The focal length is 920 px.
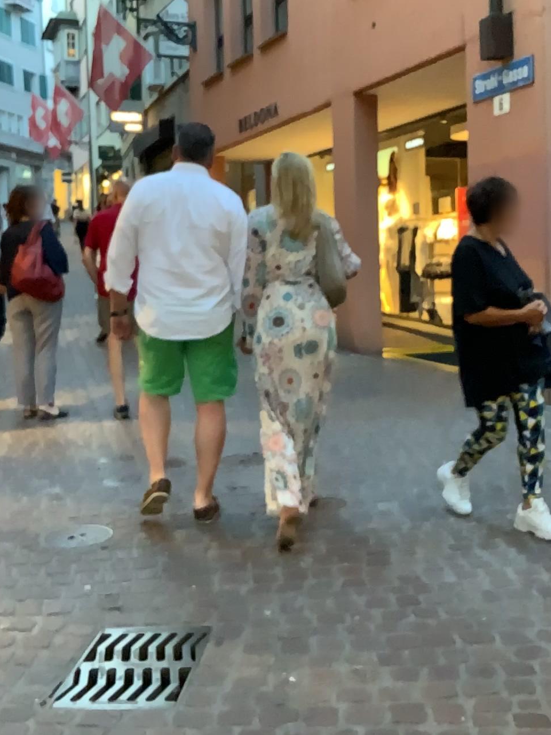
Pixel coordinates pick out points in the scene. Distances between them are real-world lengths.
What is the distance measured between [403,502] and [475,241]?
49.6 inches

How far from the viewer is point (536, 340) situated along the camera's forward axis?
3784 mm

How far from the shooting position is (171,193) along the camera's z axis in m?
3.98

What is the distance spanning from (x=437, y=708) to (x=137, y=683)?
85cm

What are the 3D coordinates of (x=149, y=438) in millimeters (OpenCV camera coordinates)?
(-563, 316, 4200)

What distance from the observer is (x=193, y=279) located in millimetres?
3995

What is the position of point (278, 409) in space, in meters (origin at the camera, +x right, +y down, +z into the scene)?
(0.01, 0.18, 4.04)

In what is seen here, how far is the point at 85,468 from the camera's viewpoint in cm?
496

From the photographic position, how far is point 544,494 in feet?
13.9

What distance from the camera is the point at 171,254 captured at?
3988 mm

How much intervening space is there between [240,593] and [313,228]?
1585 millimetres

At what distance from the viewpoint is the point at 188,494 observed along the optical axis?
13.8ft

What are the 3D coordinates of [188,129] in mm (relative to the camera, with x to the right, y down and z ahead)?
(-393, -1070, 4096)

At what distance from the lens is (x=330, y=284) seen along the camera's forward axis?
13.4 ft

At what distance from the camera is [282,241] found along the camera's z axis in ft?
13.3

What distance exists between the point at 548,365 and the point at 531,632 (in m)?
1.27
